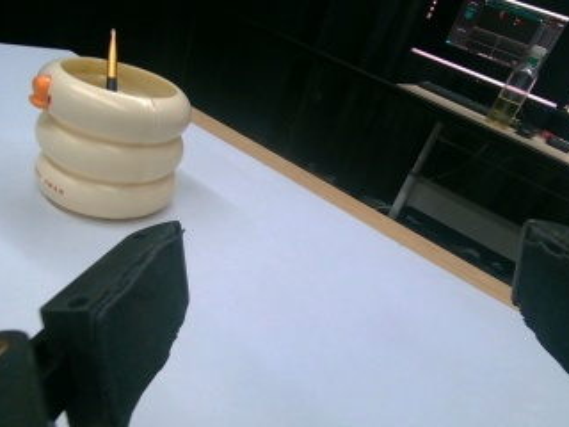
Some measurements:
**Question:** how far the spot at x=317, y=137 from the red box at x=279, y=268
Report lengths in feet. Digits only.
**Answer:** red box not found

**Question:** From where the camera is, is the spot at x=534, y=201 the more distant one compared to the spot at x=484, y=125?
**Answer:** yes

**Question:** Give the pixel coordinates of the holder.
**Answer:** x=107, y=136

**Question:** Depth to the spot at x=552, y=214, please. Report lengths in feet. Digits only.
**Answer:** 4.9

